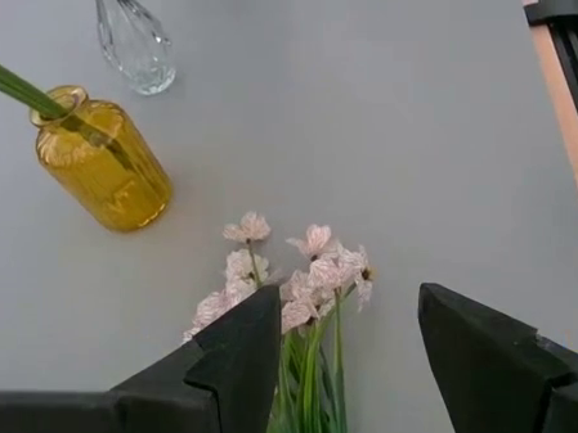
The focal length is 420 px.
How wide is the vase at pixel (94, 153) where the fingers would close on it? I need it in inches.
2.3 inches
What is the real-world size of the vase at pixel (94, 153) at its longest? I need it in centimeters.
8.8 centimeters
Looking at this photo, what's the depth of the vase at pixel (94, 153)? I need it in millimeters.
254 millimeters
